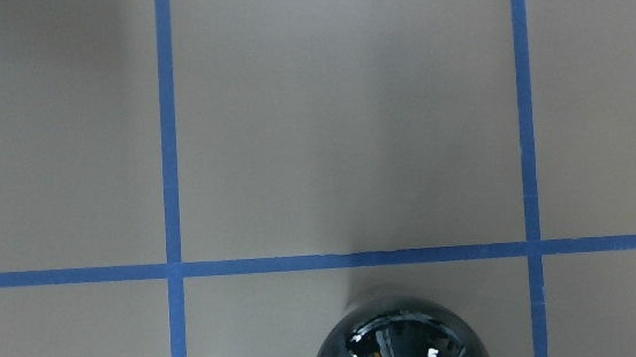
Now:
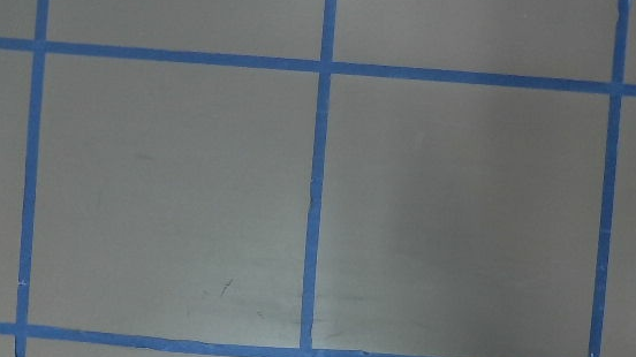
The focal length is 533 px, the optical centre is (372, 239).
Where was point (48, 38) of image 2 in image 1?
[186, 259]
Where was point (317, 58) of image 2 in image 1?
[522, 238]
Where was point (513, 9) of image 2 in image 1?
out of view
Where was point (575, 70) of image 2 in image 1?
out of view
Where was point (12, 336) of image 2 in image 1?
out of view
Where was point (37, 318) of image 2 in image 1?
out of view
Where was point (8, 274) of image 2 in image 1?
out of view
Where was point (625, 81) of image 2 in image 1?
out of view
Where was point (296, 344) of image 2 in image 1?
out of view
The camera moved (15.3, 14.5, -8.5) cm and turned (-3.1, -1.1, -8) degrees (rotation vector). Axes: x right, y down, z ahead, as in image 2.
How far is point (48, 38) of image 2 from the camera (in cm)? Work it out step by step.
Same point in image 1: (186, 259)
Lens distortion: small
Without the rotation = (186, 259) rotated by (3.1, 1.1, 8) degrees = (198, 205)
Parallax in y = 205 - 38 = 167 px
Pixels from centre = 205 - 239 = -34 px
Depth = (focal length * move down - pixels from centre * move ahead) / parallax = (533 * 14.5 - (-34) * (-8.5)) / 167 = (7728.5 - 289) / 167 = 7439.5 / 167 = 44.5 cm
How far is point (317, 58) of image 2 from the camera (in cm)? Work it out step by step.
Same point in image 1: (522, 238)
Lens distortion: small
Without the rotation = (522, 238) rotated by (3.1, 1.1, 8) degrees = (534, 231)
Parallax in x = 534 - 317 = 217 px
Pixels from centre = 534 - 372 = 162 px
Depth = (focal length * move right - pixels from centre * move ahead) / parallax = (533 * 15.3 - 162 * (-8.5)) / 217 = (8154.9 - (-1377)) / 217 = 9531.9 / 217 = 43.9 cm
